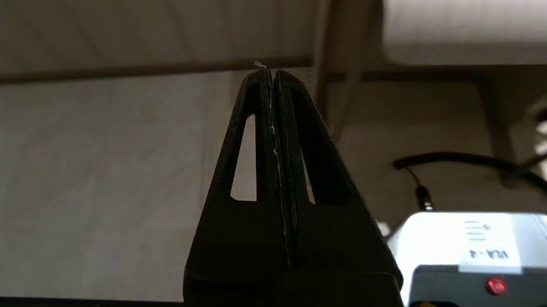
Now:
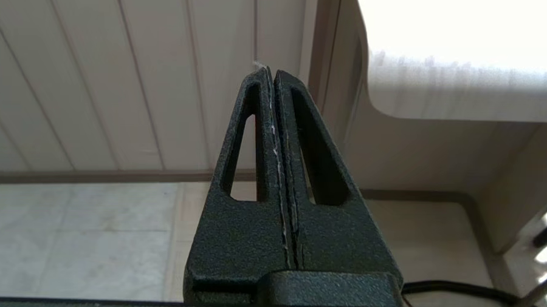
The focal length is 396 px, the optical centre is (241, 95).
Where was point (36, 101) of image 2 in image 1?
[64, 11]
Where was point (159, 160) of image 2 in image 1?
[187, 55]
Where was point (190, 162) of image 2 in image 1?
[216, 54]
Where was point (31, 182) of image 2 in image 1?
[73, 80]
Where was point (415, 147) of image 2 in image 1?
hidden
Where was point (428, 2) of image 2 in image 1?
out of view
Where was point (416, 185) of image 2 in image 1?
[433, 67]
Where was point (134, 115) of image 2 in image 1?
[159, 17]
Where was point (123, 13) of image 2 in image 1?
out of view
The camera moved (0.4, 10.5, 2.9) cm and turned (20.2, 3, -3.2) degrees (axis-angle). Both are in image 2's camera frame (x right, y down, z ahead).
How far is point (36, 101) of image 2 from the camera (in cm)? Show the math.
Match in image 1: (64, 11)
Lens distortion: small
Without the rotation = (64, 11) rotated by (-20.2, -3, 3.2) degrees = (43, 141)
Disparity in y = 141 − 101 = 40 px
Pixels from centre = 141 − 95 = 46 px
Depth = (focal length × move down − pixels from centre × move ahead) ÷ disparity = (396 × 10.5 − 46 × 2.9) ÷ 40 = (4158 − 133.4) ÷ 40 = 4024.6 ÷ 40 = 100.6 cm
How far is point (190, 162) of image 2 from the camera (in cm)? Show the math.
Match in image 1: (216, 54)
Lens distortion: small
Without the rotation = (216, 54) rotated by (-20.2, -3, 3.2) degrees = (192, 194)
Disparity in y = 194 − 162 = 32 px
Pixels from centre = 194 − 95 = 99 px
Depth = (focal length × move down − pixels from centre × move ahead) ÷ disparity = (396 × 10.5 − 99 × 2.9) ÷ 32 = (4158 − 287.1) ÷ 32 = 3870.9 ÷ 32 = 121.0 cm
